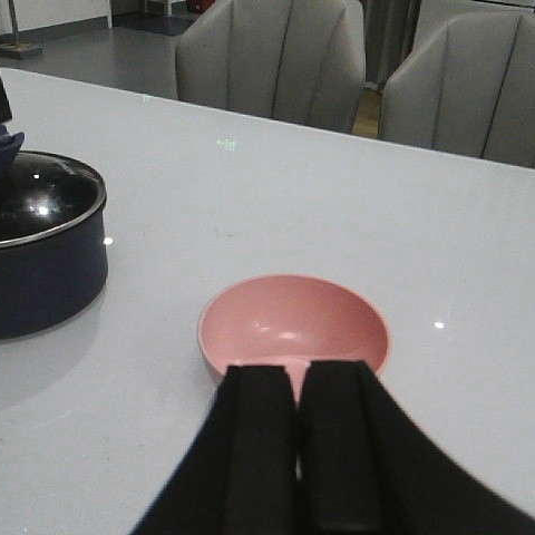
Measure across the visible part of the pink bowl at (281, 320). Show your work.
Actual size: about 13.5 cm
Edges: (198, 337), (389, 337)
Apparent size = 389 - 198 = 191 px
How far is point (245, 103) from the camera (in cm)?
141.1
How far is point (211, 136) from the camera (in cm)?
85.7
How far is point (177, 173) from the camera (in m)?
0.731
